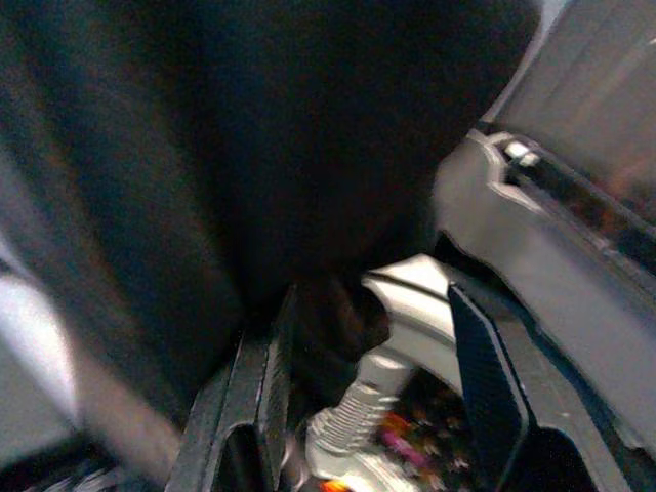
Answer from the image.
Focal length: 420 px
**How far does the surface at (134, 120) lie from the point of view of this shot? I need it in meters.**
About 0.062 meters.

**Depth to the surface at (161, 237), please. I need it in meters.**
That's 0.068 meters.

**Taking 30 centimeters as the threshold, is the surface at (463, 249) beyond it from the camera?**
yep

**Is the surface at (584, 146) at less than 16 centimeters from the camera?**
nope

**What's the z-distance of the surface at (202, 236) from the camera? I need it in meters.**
About 0.071 meters from the camera.

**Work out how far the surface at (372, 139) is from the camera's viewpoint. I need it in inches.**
The depth is 3.2 inches.

